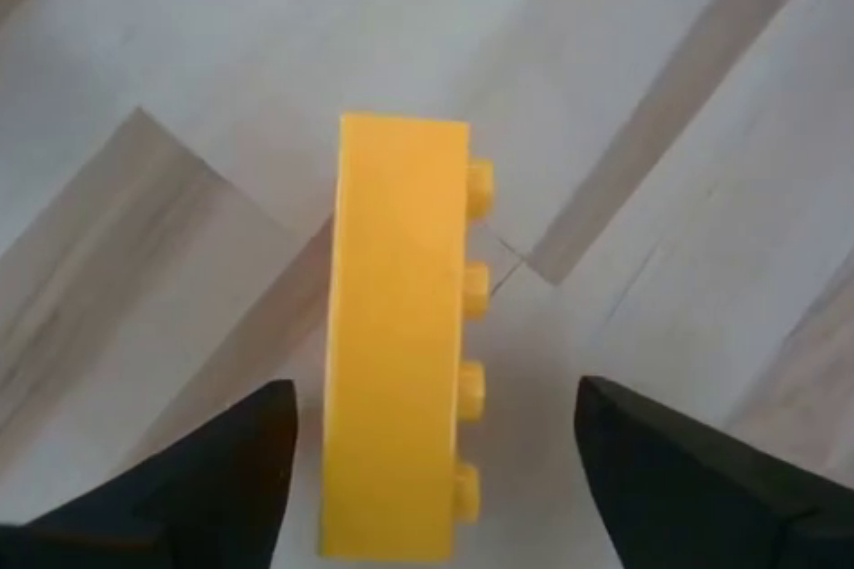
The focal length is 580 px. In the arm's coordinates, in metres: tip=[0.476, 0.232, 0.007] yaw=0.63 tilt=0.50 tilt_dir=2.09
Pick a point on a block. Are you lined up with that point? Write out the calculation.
Block: pixel (401, 340)
Going straight down, the gripper lands at: (435, 403)
Gap right in the image ≈ -0.009 m
Gap up in the image ≈ 0.009 m
Image right, in the arm's axes = (cos(yaw), sin(yaw)) = (cos(0.63), sin(0.63)) = (0.808, 0.589)
Image up, in the arm's axes = (-sin(yaw), cos(yaw)) = (-0.589, 0.808)
Move = gap right × image right + gap up × image up = -0.009 × (0.808, 0.589) + 0.009 × (-0.589, 0.808) = (-0.013, 0.002) m
New position = tip + move = (0.476, 0.232) + (-0.013, 0.002) = (0.463, 0.234) m
Length of the move = √((-0.013)² + 0.002²) = 0.013 m
Lined up (within 0.02 m)? 0.013 < 0.02, so yes
